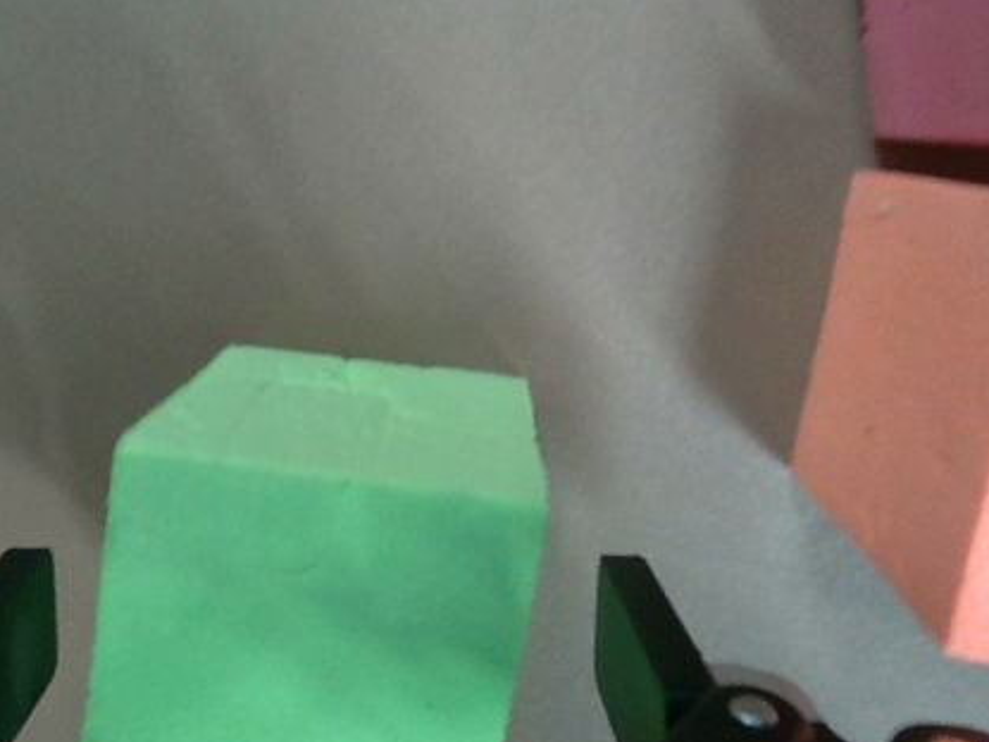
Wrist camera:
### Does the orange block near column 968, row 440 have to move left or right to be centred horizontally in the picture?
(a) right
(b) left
(b) left

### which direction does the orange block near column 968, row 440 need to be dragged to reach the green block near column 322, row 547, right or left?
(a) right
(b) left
(b) left

